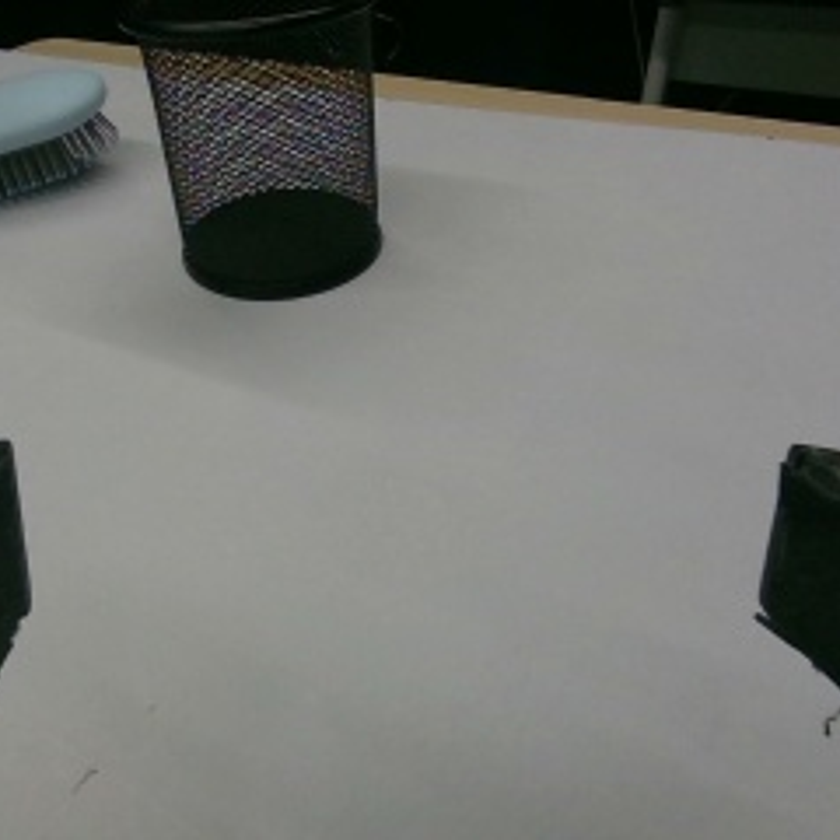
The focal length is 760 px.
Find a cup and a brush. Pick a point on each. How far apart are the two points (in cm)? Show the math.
Cup: pixel (257, 61), depth ≈ 23.3 cm
Brush: pixel (8, 138), depth ≈ 35.3 cm
Gap across the image ≈ 12.8 cm
Depth gap = 35.3 - 23.3 = 12.0 cm
Distance = √(gap across the image² + depth gap²) = √(12.8² + 12.0²) = 17.5 cm
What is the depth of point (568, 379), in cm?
24.3
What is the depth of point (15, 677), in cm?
17.8
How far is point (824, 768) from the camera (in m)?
0.149
